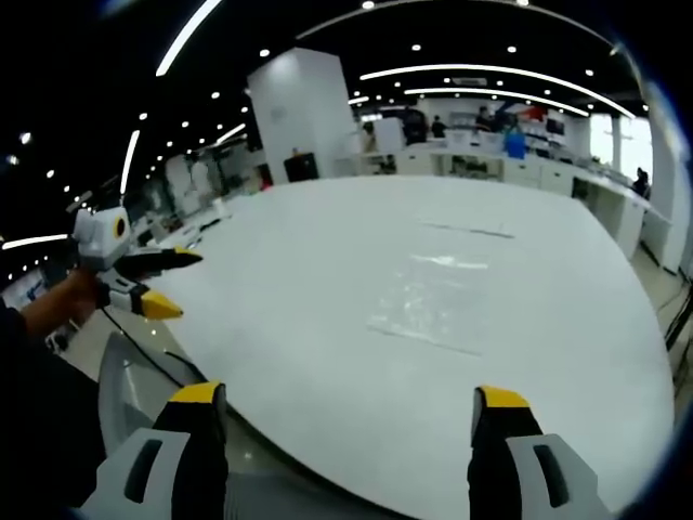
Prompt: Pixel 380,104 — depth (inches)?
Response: 175.0 in

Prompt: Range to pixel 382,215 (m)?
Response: 0.684 m

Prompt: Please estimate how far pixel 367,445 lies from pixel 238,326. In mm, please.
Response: 297 mm

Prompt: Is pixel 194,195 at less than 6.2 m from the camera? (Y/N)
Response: Y

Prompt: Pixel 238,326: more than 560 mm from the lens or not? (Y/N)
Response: N

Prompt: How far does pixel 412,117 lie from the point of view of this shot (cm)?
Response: 311.0 cm

